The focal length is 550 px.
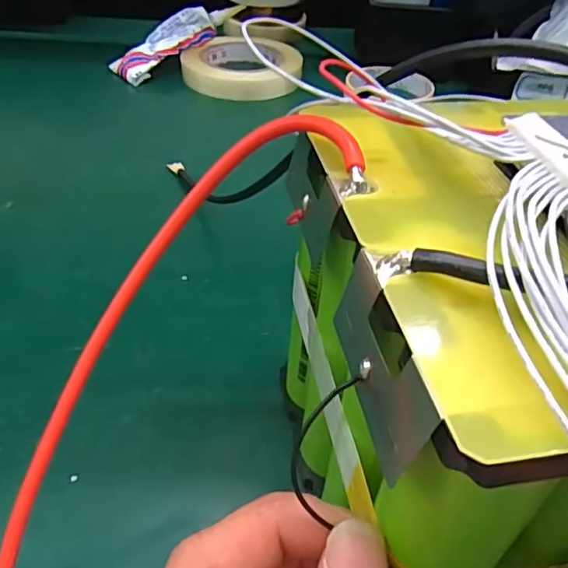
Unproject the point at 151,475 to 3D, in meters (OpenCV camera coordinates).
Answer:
(-0.060, 0.087, 0.250)

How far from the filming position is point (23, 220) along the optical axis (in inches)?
14.81

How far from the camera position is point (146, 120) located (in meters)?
0.511

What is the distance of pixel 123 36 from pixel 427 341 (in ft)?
2.043

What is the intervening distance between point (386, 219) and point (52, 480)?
181 millimetres

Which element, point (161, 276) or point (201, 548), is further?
point (161, 276)

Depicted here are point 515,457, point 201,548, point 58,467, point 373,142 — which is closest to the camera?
point 515,457

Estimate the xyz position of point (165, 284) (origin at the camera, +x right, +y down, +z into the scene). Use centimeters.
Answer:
(-7.1, 0.0, 33.1)

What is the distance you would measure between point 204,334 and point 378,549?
0.188 m

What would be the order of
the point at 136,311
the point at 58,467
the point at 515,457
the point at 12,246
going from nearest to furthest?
the point at 515,457 < the point at 58,467 < the point at 136,311 < the point at 12,246

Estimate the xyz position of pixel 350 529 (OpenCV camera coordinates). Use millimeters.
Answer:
(16, 61, 137)

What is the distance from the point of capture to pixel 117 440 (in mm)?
253

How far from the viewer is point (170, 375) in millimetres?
284

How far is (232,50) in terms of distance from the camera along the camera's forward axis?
0.598 m

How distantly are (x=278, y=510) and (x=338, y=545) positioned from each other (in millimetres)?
17

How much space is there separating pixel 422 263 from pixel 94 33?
626mm

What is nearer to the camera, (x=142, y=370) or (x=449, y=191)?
(x=449, y=191)

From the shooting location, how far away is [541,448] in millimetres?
92

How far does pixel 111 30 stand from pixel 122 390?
1.672 ft

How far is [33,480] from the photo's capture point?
0.185m

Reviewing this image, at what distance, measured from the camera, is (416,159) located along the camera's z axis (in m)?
0.166

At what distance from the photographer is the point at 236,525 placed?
136 millimetres

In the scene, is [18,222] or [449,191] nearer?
[449,191]
